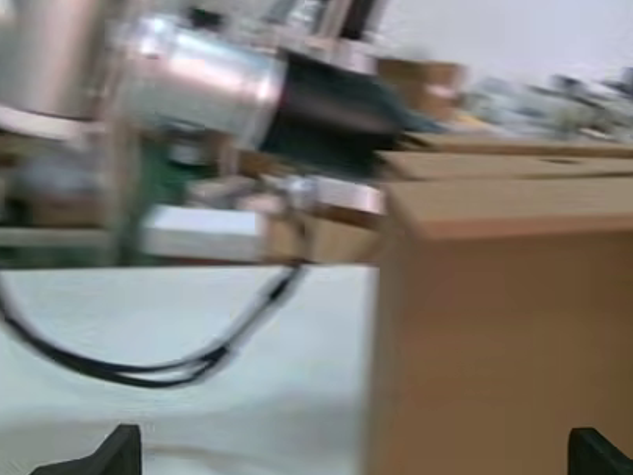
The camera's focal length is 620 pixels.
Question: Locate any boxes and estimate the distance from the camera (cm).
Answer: (588, 324), 29.4 centimeters

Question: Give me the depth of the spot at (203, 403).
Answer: Approximately 54.7 centimeters.

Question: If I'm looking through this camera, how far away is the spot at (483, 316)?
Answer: Approximately 27.9 centimeters.

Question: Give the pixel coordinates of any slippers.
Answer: No slippers in view.

